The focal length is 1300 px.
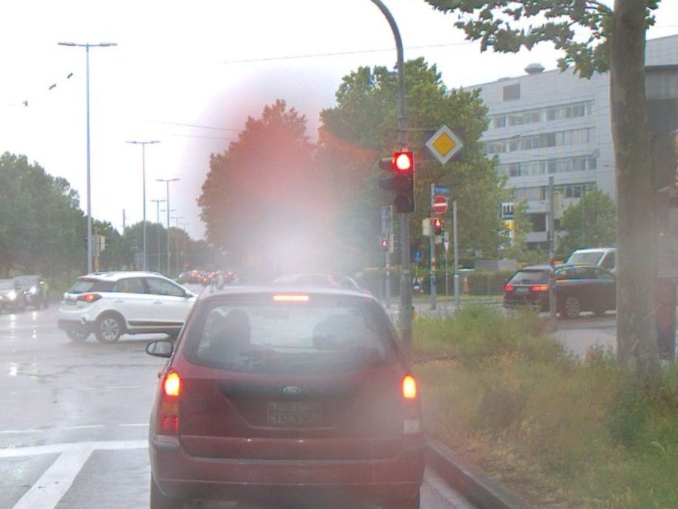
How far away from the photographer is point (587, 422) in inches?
436

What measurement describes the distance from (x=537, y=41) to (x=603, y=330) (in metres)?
1.81

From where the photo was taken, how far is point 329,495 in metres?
7.24

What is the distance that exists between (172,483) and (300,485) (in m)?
0.73

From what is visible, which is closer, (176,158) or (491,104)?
(176,158)

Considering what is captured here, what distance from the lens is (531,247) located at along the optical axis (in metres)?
8.31

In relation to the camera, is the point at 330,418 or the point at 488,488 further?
the point at 488,488

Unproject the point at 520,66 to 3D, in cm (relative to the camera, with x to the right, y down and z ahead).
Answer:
(115, -114, 839)

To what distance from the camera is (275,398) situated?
7294 millimetres

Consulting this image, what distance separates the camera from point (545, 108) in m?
8.46

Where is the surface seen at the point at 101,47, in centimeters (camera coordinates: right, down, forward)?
(-953, -791, 5174)

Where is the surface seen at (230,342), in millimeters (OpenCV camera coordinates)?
(-611, 475, 7287)

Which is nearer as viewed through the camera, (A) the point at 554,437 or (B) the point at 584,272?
(B) the point at 584,272

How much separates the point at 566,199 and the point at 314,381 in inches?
85.6

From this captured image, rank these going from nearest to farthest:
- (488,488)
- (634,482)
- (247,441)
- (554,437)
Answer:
(247,441), (634,482), (488,488), (554,437)

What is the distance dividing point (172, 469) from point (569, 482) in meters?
2.95

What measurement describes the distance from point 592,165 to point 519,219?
567mm

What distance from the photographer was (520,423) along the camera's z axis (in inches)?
423

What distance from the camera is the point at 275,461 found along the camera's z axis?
23.8ft

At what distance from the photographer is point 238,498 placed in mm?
7171

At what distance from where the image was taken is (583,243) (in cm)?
842

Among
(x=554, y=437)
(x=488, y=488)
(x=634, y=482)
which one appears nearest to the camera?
(x=634, y=482)

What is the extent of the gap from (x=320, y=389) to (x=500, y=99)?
2326mm
